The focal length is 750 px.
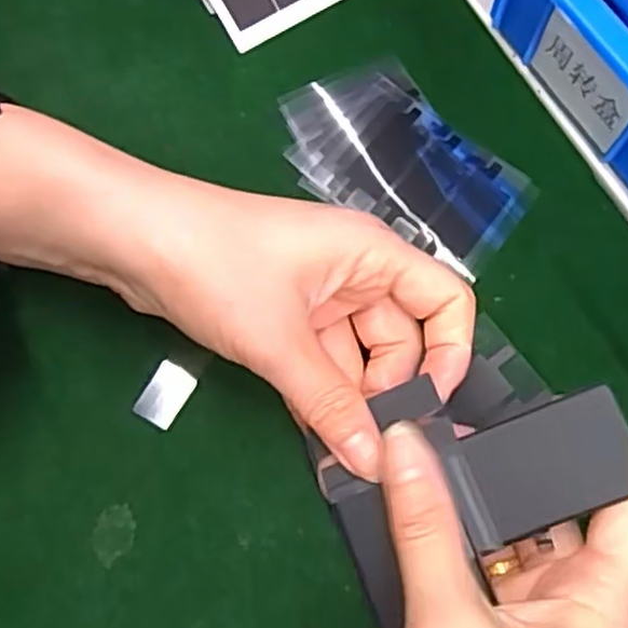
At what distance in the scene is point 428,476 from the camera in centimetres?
22.9

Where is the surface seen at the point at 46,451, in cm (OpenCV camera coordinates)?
(-9.7, 4.8, 28.3)

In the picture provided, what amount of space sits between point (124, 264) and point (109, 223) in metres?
0.01

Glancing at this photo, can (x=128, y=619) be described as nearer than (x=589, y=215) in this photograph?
Yes

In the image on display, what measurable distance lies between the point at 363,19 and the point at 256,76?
6.0 cm

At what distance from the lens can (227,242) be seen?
22.7 cm

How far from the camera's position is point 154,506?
280mm

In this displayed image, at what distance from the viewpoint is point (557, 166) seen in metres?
0.33

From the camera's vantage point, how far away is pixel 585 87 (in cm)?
30.6

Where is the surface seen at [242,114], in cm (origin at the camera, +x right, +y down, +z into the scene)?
(-3.2, -9.0, 33.0)

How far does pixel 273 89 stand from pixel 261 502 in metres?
0.18

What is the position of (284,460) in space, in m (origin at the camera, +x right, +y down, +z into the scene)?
(-0.011, 0.052, 0.286)

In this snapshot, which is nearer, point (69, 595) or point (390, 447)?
point (390, 447)

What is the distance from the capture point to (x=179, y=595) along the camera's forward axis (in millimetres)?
273

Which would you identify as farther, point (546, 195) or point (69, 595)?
point (546, 195)

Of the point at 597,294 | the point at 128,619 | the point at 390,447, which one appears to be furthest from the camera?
the point at 597,294

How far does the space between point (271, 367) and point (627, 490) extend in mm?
113

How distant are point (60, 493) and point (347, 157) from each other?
6.85 inches

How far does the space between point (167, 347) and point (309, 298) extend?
0.08 m

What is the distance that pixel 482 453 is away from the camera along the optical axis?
24.5cm

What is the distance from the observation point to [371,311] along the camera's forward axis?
270mm

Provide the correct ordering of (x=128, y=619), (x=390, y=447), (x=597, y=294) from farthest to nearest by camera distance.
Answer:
(x=597, y=294) > (x=128, y=619) > (x=390, y=447)

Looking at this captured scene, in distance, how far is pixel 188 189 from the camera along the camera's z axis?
0.771 ft
